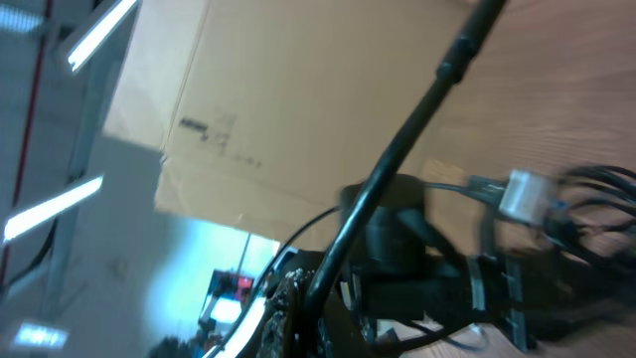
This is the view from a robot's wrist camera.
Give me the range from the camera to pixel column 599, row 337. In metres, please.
0.38
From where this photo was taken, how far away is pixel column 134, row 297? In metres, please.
3.39
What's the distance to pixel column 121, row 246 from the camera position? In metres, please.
3.28
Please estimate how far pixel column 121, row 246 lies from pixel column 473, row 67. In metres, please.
3.57
